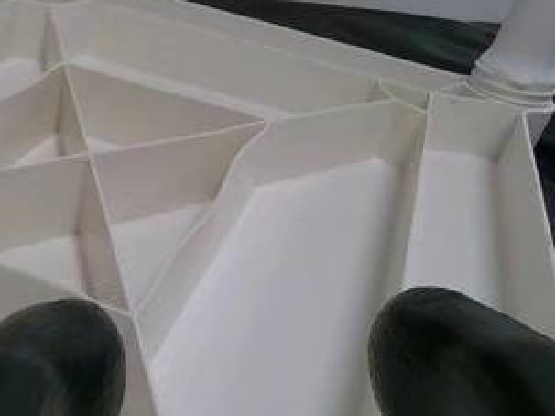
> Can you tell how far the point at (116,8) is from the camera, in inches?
approx. 15.6 inches
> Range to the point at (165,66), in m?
approx. 0.393 metres
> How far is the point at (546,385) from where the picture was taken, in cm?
approx. 7.2 centimetres
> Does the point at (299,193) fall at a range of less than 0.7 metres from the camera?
yes
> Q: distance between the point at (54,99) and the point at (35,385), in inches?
approx. 10.3 inches
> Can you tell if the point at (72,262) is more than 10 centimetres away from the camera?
yes
